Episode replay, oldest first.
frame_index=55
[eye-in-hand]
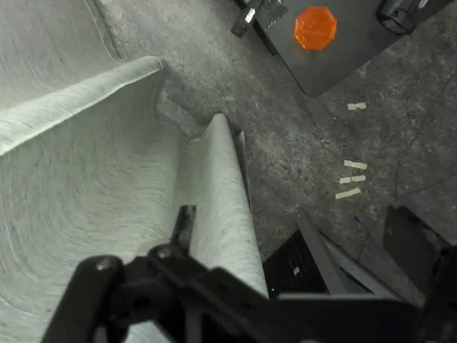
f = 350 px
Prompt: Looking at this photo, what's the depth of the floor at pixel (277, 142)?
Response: 160.2 cm.

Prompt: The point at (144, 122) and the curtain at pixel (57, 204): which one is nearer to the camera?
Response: The curtain at pixel (57, 204).

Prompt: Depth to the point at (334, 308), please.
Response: 9.2 cm.

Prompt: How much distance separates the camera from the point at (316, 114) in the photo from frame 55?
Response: 156.3 cm.

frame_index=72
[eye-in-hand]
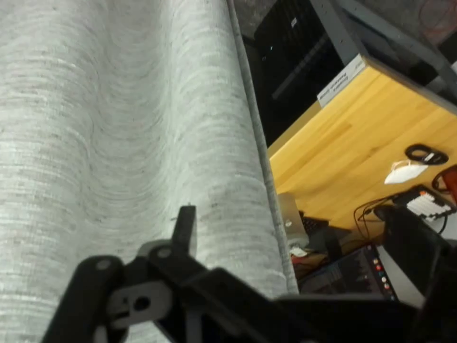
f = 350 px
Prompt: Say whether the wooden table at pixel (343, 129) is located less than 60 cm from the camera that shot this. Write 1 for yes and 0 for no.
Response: 0

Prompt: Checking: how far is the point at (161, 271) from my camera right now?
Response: 10.6 cm.

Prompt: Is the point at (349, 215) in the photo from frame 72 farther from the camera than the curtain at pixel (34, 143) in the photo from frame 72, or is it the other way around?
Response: The point at (349, 215) in the photo from frame 72.

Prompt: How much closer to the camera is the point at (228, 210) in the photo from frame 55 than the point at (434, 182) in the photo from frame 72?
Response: 77.6 cm.

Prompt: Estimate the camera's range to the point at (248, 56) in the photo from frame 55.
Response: 147.6 cm.

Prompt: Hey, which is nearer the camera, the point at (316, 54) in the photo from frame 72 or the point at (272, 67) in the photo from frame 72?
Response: The point at (316, 54) in the photo from frame 72.

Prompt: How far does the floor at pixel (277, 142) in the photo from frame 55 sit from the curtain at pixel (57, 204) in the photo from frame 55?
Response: 122.4 cm.

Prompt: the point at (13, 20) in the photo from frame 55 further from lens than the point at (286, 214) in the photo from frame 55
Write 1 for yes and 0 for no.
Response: 0

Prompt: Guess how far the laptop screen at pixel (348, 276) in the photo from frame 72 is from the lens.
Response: 146.0 cm.

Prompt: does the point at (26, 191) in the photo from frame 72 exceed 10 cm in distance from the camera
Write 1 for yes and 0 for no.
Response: 1

